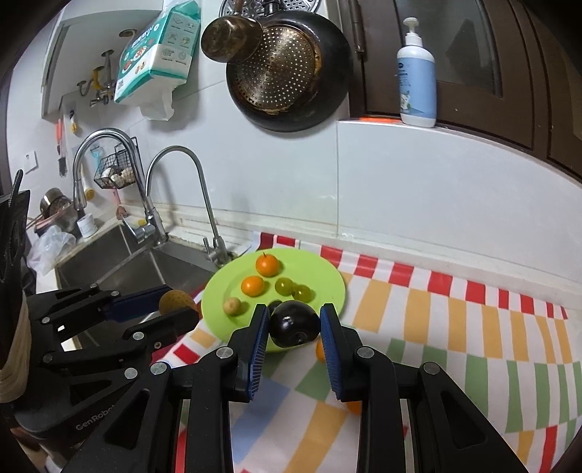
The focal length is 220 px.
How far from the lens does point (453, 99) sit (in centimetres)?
23.7

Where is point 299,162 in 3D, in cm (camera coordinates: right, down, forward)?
(0.9, -15.2, 36.9)

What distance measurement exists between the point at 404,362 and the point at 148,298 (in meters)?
0.277

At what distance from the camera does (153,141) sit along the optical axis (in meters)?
0.509

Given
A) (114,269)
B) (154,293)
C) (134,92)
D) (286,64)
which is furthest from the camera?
(114,269)

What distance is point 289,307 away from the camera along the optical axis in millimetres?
116

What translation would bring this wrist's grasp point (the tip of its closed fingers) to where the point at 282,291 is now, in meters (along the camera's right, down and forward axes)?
(-0.019, 0.025, 0.204)

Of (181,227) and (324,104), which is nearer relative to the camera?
(324,104)

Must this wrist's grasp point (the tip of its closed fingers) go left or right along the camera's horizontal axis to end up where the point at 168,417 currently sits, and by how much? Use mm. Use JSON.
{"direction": "left", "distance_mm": 41}

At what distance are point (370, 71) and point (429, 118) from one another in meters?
0.137

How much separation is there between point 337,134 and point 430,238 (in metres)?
0.229

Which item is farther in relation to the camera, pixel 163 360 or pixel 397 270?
pixel 397 270

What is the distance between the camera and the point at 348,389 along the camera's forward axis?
0.063 m

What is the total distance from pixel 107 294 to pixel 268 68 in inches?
13.57

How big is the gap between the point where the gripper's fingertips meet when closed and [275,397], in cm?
15.0

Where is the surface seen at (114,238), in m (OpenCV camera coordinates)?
(-0.785, -0.053, 0.745)

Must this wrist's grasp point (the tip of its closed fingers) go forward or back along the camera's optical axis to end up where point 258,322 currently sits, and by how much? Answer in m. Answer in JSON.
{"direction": "back", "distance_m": 0.030}

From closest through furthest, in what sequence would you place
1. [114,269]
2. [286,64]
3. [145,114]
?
[286,64] < [145,114] < [114,269]

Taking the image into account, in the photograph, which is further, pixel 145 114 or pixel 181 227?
pixel 181 227

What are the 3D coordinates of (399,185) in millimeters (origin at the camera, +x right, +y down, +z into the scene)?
(163, -101, 310)

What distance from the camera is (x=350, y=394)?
64mm

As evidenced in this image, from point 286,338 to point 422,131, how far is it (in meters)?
0.317

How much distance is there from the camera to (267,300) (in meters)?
0.335

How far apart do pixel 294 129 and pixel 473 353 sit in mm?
433

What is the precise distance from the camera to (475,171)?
0.770 ft

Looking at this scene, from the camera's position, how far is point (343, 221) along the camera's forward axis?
0.391 m

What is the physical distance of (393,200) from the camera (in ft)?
1.077
